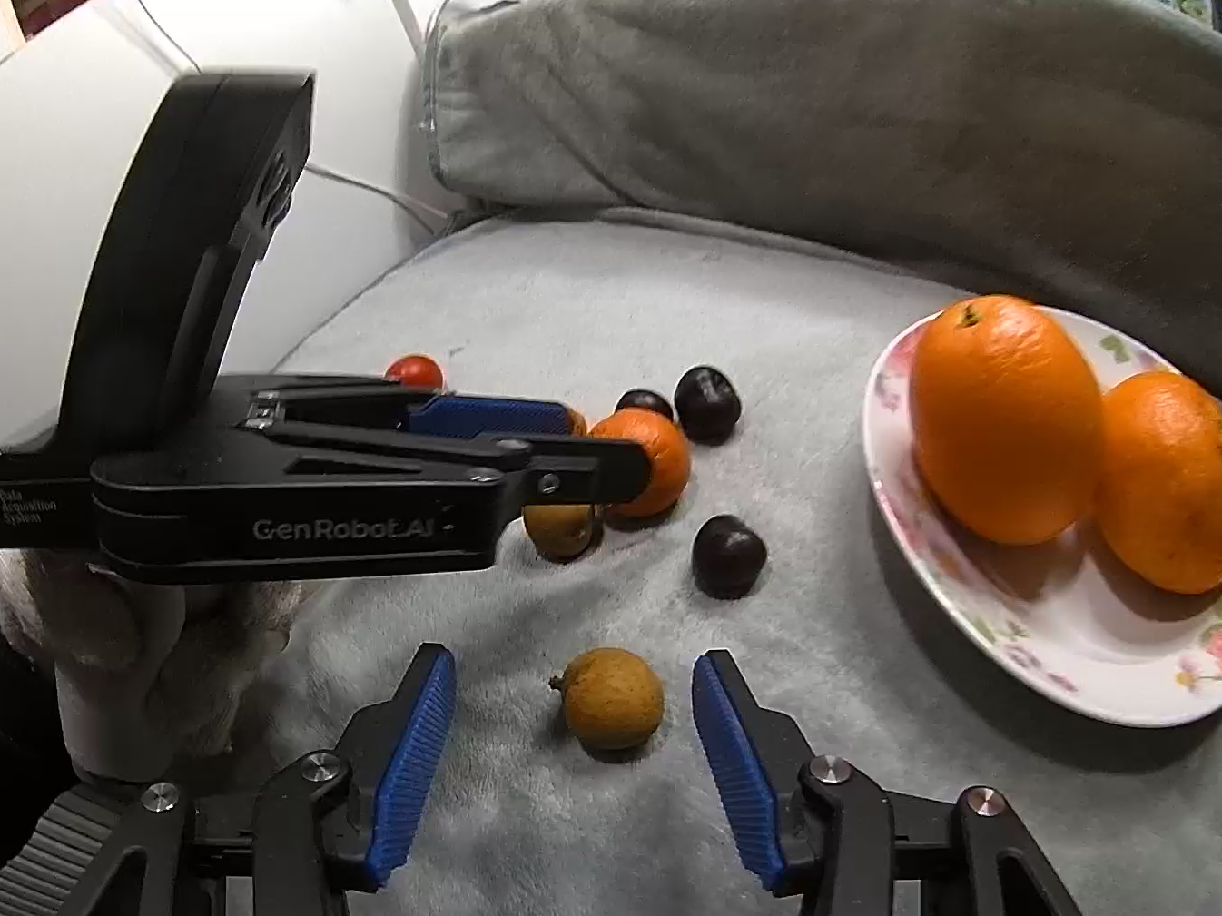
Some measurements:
**Question:** Which way, left or right, should the floral plate near (1026, 623) be dragged across the image to reach the brownish-green fruit near (612, 692)?
**Answer:** left

**Question:** Does the brownish-green fruit near (612, 692) exceed the width that fits between gripper fingers opened to 2in?
**Answer:** no

